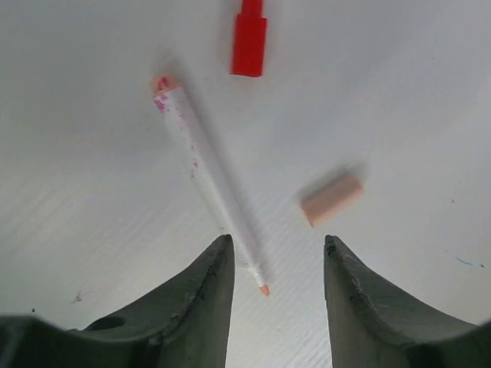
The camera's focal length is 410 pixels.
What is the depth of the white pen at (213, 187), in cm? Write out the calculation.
Real size ≈ 11.4 cm
Opposite edges: (159, 77), (266, 295)
Size in the image = sqrt((266 - 159)^2 + (295 - 77)^2) = 243 px
Distance = focal length * real size / size in the image = 410 * 11.4 / 243 = 19.2 cm
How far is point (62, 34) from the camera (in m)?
0.16
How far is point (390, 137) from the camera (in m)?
0.20
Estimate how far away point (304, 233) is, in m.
0.20
